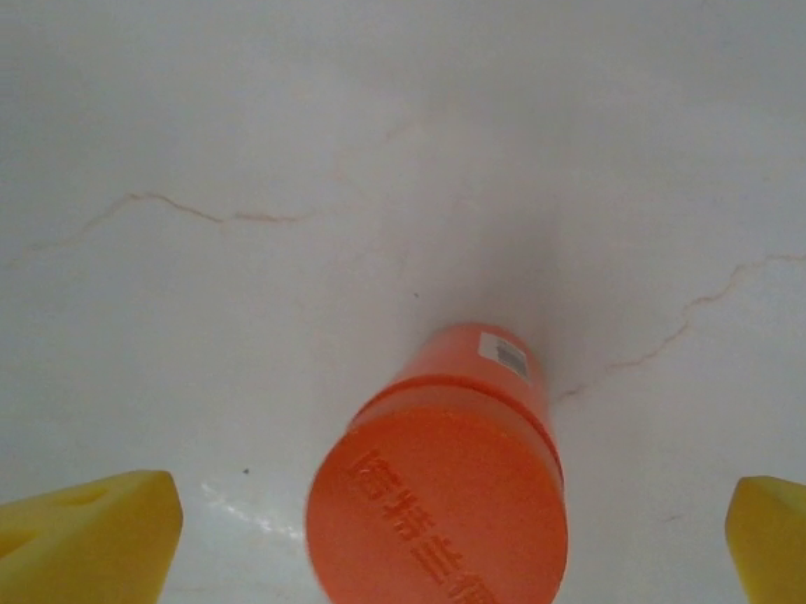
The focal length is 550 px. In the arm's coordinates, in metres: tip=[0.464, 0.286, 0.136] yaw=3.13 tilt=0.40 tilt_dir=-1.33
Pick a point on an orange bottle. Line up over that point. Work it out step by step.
Orange bottle: at (437, 516)
Spot straight below the gripper: (456, 484)
Offset right in the picture ~ -0.003 m
Offset up in the picture ~ -0.007 m
Picture right, in the arm's axes = (cos(yaw), sin(yaw)) = (cos(3.13), sin(3.13)) = (-1.000, 0.012)
Picture up, in the arm's axes = (-sin(yaw), cos(yaw)) = (-0.012, -1.000)
Move = offset right * picture right + offset up * picture up = -0.003 * (-1.000, 0.012) + (-0.007) * (-0.012, -1.000) = (0.003, 0.007) m
Target = tip + move = (0.464, 0.286) + (0.003, 0.007) = (0.467, 0.293) m
Distance to move = sqrt(0.003**2 + 0.007**2) = 0.008 m
Lined up before the move (within 0.02 m)? 0.008 < 0.02, so yes
